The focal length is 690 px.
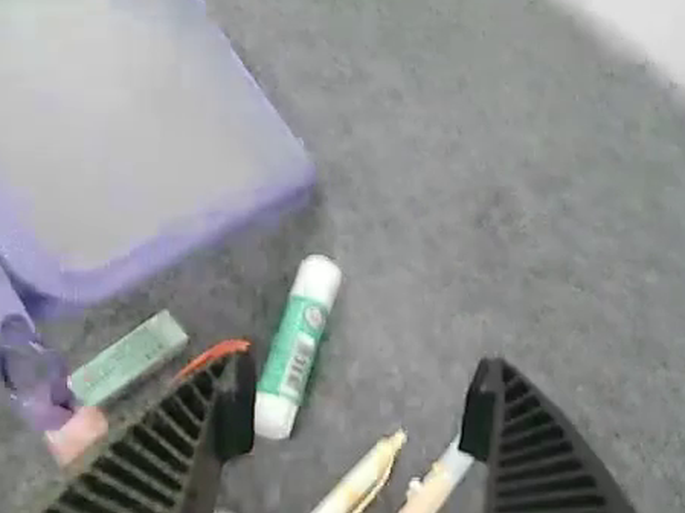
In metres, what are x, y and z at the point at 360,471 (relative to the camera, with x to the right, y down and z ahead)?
(0.008, 0.092, 0.295)

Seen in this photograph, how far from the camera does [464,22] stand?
1.473 ft

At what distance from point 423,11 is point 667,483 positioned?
0.305 meters

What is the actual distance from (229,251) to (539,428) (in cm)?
24.1

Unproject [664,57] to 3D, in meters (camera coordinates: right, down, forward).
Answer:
(0.220, -0.136, 0.481)

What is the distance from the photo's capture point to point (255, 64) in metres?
0.381

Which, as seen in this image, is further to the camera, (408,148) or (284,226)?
(408,148)

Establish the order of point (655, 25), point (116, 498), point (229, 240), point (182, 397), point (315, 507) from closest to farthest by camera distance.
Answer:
point (116, 498), point (182, 397), point (315, 507), point (229, 240), point (655, 25)

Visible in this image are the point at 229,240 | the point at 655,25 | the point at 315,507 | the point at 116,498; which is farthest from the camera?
the point at 655,25

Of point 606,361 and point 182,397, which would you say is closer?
point 182,397

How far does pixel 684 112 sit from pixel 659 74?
0.032m

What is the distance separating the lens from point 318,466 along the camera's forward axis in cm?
29.6

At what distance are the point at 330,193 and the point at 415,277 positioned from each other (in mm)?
62

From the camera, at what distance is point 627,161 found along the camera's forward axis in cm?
43.8

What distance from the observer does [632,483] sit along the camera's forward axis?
0.339 meters

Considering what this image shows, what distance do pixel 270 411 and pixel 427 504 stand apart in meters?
0.078

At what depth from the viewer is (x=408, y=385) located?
1.066 feet

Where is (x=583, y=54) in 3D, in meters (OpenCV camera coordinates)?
(0.161, -0.136, 0.470)

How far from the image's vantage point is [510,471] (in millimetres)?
96

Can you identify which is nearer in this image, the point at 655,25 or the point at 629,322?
the point at 629,322

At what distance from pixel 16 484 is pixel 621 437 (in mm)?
278

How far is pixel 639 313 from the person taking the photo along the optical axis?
386mm

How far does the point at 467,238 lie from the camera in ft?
1.226
